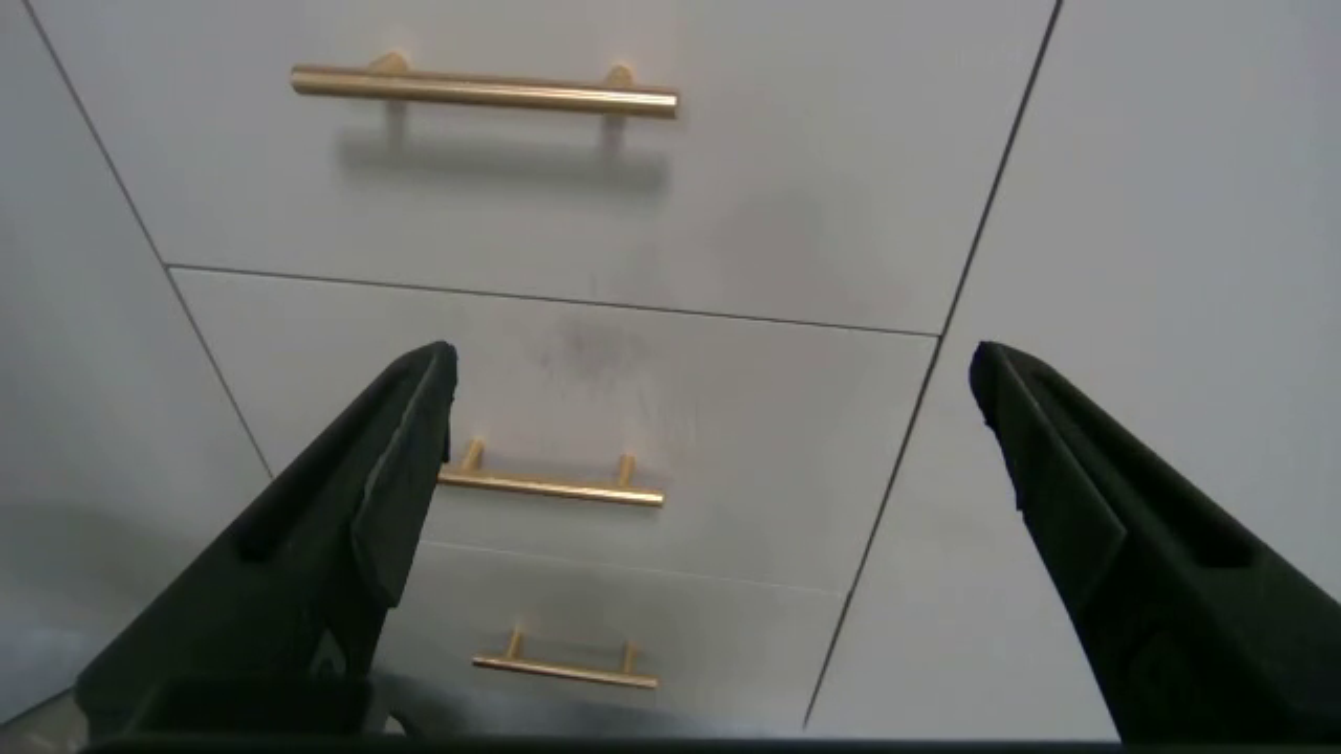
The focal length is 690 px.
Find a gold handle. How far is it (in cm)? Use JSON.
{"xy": [380, 82], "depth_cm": 24.5}
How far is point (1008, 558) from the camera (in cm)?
44.4
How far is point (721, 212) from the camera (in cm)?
29.8
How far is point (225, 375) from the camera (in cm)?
39.5
